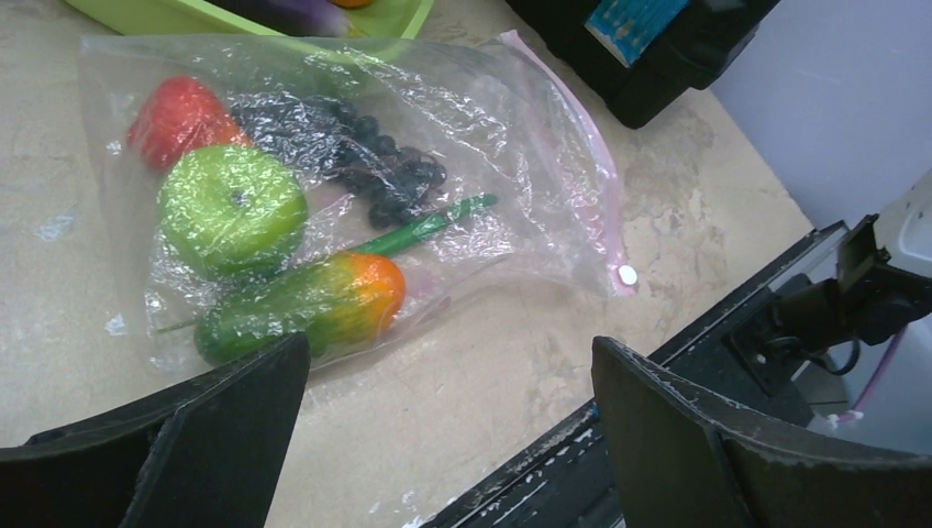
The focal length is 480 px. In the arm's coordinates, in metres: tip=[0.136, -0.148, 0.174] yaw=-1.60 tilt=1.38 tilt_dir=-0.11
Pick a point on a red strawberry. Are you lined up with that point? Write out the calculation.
Red strawberry: at (182, 123)
Where the gripper would land if it went straight down: (345, 437)
Error right in the picture ≈ -0.124 m
Error up in the picture ≈ 0.151 m
Picture right, in the arm's axes = (cos(yaw), sin(yaw)) = (cos(-1.60), sin(-1.60)) = (-0.029, -1.000)
Picture up, in the arm's axes = (-sin(yaw), cos(yaw)) = (1.000, -0.029)
Move = error right · picture right + error up · picture up = -0.124 · (-0.029, -1.000) + 0.151 · (1.000, -0.029) = (0.155, 0.120) m
Goal = tip + move = (0.136, -0.148) + (0.155, 0.120) = (0.291, -0.028) m
Distance to move = √(0.155² + 0.120²) = 0.196 m
Lined up (within 0.02 m)? 0.196 ≥ 0.02, so no
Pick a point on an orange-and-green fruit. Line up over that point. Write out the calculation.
Orange-and-green fruit: at (334, 299)
Where the gripper would land if it went straight down: (345, 437)
Error right in the picture ≈ -0.026 m
Error up in the picture ≈ 0.058 m
Picture right, in the arm's axes = (cos(yaw), sin(yaw)) = (cos(-1.60), sin(-1.60)) = (-0.029, -1.000)
Picture up, in the arm's axes = (-sin(yaw), cos(yaw)) = (1.000, -0.029)
Move = error right · picture right + error up · picture up = -0.026 · (-0.029, -1.000) + 0.058 · (1.000, -0.029) = (0.059, 0.024) m
Goal = tip + move = (0.136, -0.148) + (0.059, 0.024) = (0.195, -0.124) m
Distance to move = √(0.059² + 0.024²) = 0.064 m
Lined up to begin with (within 0.02 m)? 0.064 ≥ 0.02, so no
